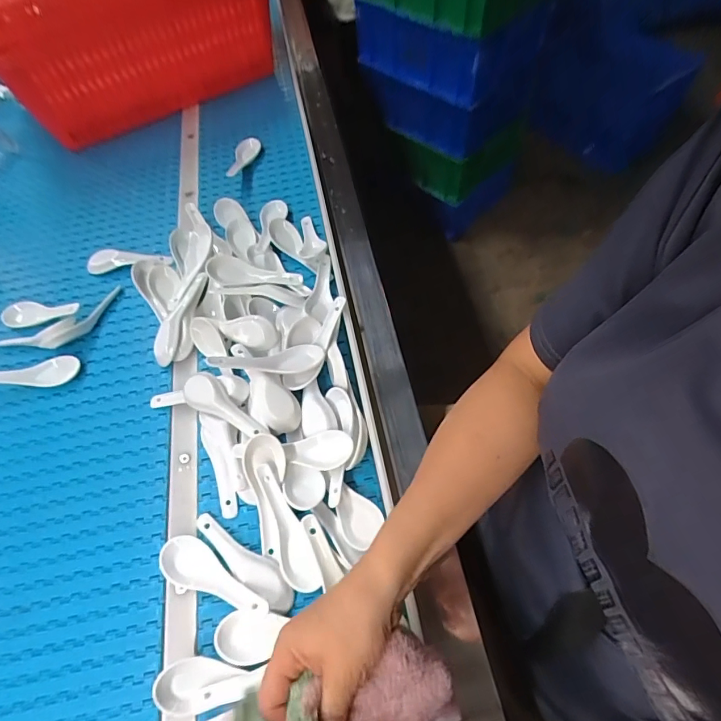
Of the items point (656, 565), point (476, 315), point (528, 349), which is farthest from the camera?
point (476, 315)

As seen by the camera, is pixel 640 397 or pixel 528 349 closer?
pixel 640 397

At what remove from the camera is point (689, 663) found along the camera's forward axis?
213mm

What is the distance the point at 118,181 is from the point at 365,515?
71.1 centimetres

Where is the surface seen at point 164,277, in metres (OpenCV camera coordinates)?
(-0.267, -0.112, 0.609)

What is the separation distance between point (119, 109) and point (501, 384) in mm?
908

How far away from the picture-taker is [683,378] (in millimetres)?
216

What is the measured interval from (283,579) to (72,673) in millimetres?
199

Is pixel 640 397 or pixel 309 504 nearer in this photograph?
pixel 640 397

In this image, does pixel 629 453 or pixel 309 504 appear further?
pixel 309 504

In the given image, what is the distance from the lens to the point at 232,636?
0.387 m

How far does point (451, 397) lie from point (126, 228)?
110.1 centimetres

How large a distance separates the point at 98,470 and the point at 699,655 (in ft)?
1.744

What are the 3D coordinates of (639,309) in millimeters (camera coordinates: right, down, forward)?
(151, -28, 242)

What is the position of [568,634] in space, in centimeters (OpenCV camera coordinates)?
(15.4, 20.3, 33.2)

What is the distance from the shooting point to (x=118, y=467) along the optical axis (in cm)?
49.5

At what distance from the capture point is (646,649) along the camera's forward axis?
0.236m

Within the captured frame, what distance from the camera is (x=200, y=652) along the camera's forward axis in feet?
1.315

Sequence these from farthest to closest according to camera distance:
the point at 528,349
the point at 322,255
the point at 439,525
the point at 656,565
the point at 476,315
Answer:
the point at 476,315 → the point at 322,255 → the point at 528,349 → the point at 439,525 → the point at 656,565

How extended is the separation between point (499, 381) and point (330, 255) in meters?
0.330

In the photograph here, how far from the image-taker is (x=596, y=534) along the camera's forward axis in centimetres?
26.4

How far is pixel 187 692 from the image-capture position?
36.7 centimetres

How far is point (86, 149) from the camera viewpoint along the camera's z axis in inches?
33.06
